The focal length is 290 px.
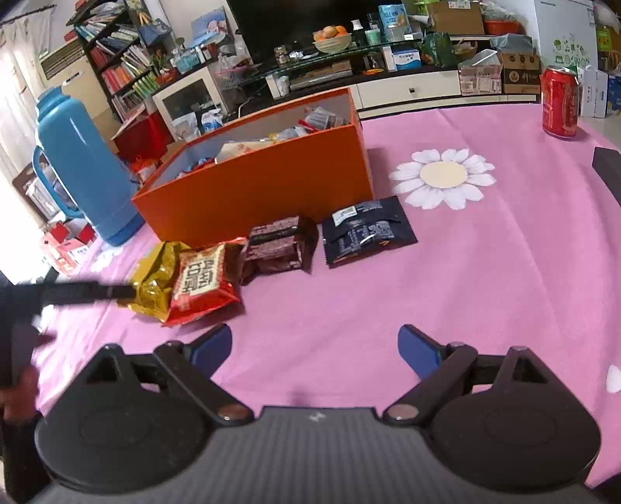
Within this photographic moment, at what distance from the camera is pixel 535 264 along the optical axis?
0.195m

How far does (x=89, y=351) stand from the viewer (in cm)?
28.8

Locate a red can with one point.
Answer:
(559, 103)

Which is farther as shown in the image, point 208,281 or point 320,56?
point 320,56

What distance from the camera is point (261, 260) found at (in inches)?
10.73

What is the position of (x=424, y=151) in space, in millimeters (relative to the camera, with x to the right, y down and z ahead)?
(144, -147, 365)

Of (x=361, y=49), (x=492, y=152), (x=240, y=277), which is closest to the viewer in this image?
(x=240, y=277)

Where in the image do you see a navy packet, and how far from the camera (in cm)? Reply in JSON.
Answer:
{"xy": [367, 231], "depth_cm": 25.9}

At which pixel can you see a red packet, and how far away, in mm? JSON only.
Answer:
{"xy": [204, 279], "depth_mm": 263}

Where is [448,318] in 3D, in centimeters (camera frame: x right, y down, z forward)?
(9.4, 4.4, 19.4)

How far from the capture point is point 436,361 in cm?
9.8

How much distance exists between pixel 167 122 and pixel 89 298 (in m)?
1.924

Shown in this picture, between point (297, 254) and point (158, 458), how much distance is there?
0.759 feet

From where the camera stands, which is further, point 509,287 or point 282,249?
point 282,249

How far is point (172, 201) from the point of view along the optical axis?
0.301 m

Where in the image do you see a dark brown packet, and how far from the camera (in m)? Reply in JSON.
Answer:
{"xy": [280, 244], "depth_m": 0.269}

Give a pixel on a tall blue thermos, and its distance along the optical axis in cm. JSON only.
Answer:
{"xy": [78, 167], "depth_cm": 37.9}

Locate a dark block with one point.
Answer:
[609,167]

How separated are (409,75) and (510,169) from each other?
50.85 inches

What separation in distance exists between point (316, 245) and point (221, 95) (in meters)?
1.681

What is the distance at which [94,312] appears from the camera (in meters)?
0.348

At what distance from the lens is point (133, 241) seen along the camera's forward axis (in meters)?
0.466

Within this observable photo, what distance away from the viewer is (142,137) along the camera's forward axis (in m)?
1.580
